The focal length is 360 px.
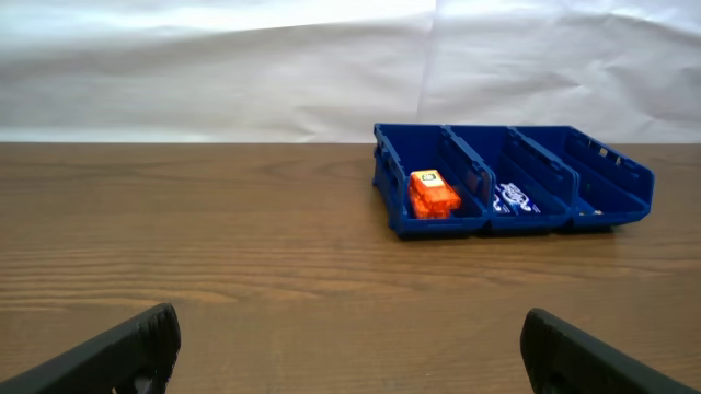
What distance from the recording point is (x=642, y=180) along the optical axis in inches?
15.76

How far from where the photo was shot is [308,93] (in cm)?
57.1

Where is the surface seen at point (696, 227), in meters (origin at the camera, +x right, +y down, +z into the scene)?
(0.455, 0.037, 0.454)

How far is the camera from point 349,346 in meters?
0.28

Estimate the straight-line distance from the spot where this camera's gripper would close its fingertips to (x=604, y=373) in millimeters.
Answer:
57

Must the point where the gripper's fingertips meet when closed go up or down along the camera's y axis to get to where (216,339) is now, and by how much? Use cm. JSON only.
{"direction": "down", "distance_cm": 7.6}

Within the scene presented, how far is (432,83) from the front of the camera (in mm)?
579

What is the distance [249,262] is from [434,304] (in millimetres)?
183

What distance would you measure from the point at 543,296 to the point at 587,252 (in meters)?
0.11

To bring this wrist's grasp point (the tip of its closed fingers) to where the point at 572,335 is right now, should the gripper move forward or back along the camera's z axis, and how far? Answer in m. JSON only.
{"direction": "back", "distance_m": 0.021}

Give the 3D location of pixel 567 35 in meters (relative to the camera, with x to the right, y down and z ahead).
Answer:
(0.361, -0.261, 0.563)

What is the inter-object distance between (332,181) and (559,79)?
1.422 ft

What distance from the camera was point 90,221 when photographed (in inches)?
15.77

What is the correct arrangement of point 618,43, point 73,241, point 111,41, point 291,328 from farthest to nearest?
point 618,43 → point 111,41 → point 73,241 → point 291,328

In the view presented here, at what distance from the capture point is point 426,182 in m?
0.41

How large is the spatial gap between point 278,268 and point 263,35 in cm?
35.7

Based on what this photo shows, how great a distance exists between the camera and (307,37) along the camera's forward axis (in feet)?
1.73

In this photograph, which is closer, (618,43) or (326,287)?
(326,287)

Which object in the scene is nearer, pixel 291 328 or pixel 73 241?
pixel 291 328

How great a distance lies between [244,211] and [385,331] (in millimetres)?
228

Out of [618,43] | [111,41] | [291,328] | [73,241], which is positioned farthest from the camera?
[618,43]

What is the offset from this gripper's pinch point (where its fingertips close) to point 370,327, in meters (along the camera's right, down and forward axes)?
(0.023, 0.072, 0.199)

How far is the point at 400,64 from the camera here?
0.56 m

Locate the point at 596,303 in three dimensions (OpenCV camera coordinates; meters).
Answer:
(0.239, 0.100, 0.331)

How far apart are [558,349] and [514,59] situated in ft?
1.99

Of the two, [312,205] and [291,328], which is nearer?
[291,328]

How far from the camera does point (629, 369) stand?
6.4 centimetres
